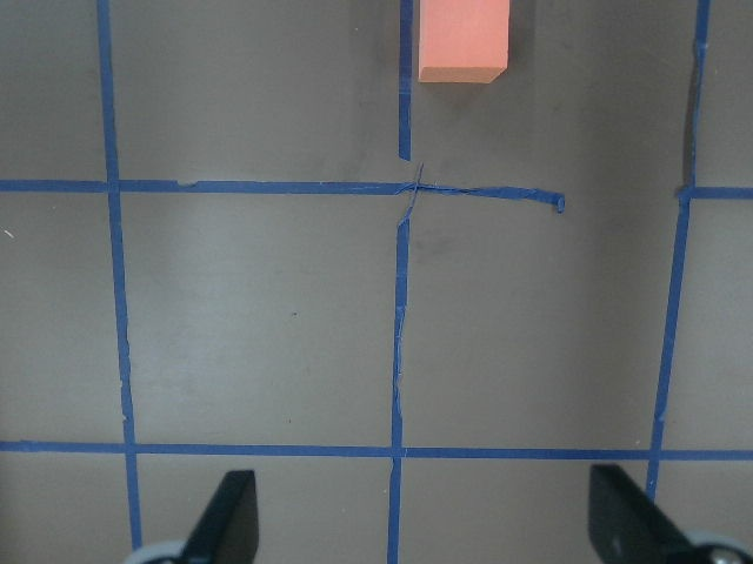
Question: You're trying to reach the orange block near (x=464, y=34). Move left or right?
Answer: Right, judging by the image.

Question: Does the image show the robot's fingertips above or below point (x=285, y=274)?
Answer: In the image, the robot's fingertips are below point (x=285, y=274).

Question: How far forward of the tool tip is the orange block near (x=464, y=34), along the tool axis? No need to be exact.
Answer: Roughly 24 centimetres.

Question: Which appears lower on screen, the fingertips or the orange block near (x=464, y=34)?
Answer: In the picture, the fingertips appear lower than the orange block near (x=464, y=34).

